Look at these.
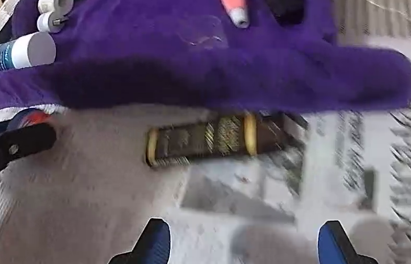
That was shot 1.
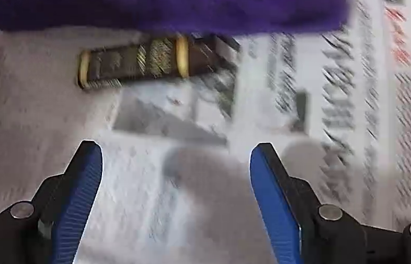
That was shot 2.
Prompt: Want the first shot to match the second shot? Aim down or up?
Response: down

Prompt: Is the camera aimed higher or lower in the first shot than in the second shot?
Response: higher

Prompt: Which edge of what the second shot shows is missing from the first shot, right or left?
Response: right

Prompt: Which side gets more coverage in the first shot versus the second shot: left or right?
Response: left

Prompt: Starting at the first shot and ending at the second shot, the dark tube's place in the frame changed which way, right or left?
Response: left

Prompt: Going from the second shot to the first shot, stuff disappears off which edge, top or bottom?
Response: bottom

